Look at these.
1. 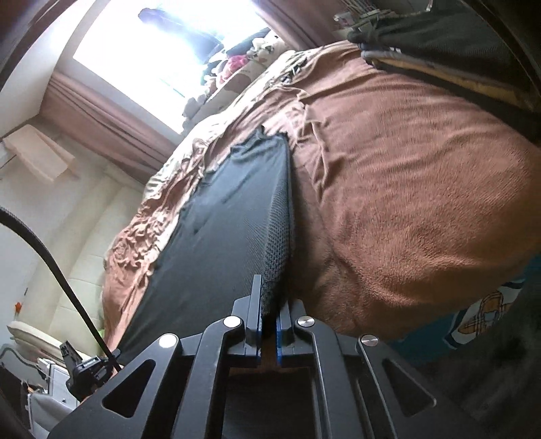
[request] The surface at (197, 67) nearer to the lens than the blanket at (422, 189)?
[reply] No.
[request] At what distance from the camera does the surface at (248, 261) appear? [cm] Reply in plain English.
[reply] Approximately 26 centimetres.
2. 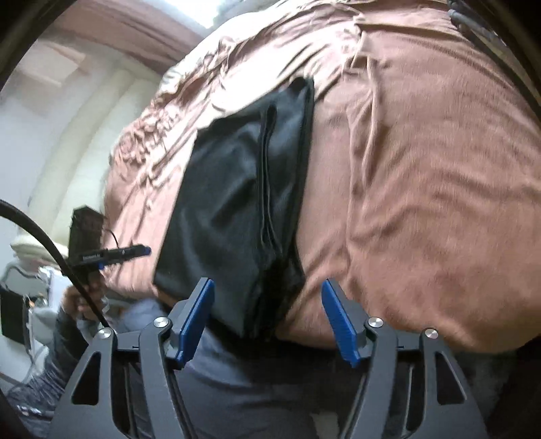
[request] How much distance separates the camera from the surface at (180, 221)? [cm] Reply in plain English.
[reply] Estimated at 25 centimetres.
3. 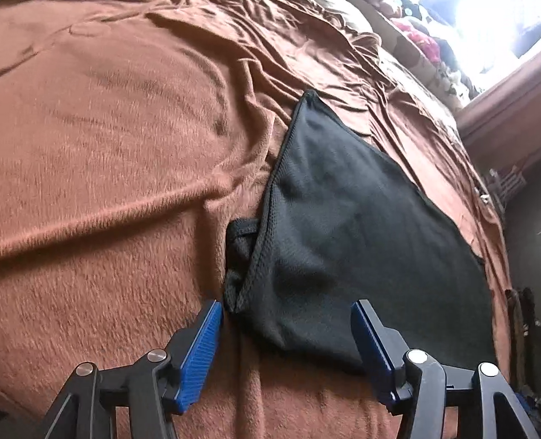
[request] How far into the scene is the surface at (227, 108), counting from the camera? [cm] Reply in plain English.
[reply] It's about 21 centimetres away.
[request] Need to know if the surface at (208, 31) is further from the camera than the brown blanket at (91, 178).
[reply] Yes.
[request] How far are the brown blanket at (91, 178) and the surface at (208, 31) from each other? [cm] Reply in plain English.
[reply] That's roughly 25 centimetres.
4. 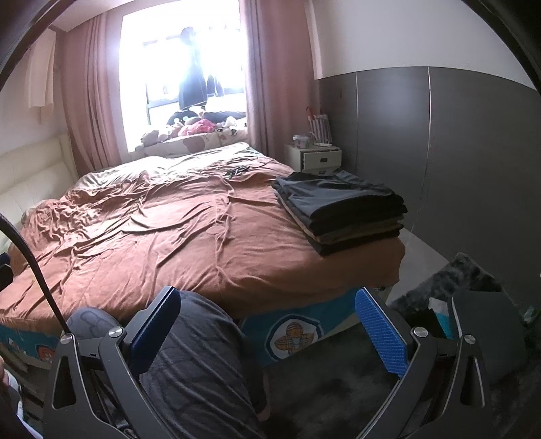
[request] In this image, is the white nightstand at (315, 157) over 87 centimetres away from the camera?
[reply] Yes.
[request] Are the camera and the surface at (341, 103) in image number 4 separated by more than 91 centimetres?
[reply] Yes.
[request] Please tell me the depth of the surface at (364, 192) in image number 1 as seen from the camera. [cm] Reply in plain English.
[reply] 19 centimetres from the camera.
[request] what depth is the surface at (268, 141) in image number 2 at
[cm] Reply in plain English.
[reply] 19 centimetres from the camera.
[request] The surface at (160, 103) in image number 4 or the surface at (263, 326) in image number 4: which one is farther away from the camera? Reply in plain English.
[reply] The surface at (160, 103) in image number 4 is farther.
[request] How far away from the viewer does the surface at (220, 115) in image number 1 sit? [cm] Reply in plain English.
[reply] 127 centimetres from the camera.
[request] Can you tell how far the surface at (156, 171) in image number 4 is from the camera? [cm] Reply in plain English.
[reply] That's 114 centimetres.
